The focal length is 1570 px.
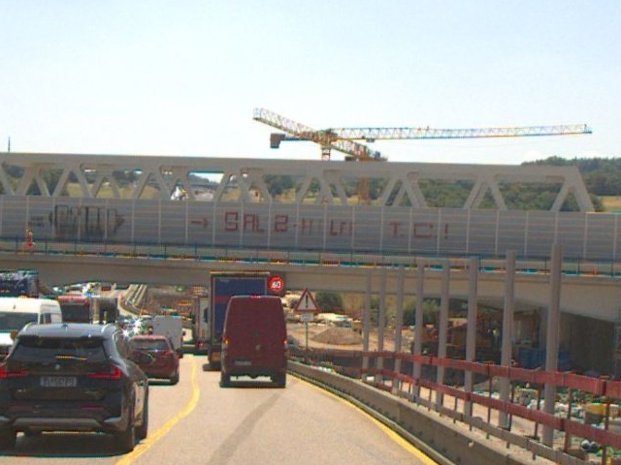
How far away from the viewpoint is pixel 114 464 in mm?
17976

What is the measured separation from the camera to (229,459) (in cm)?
1901

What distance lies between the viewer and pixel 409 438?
2356cm

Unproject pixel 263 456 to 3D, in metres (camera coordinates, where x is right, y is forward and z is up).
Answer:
(-0.58, 19.45, -2.67)

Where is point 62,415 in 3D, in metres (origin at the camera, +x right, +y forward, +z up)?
(-3.04, 19.02, -2.13)

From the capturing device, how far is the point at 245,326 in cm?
4657

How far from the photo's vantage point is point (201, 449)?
66.7 feet

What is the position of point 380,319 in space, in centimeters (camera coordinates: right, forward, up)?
(302, 6704, -356)

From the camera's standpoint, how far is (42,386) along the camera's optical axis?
19.1 metres

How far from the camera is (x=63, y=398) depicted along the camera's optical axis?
19.1m

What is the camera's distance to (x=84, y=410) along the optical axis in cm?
1908

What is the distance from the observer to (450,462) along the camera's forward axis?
18292 millimetres
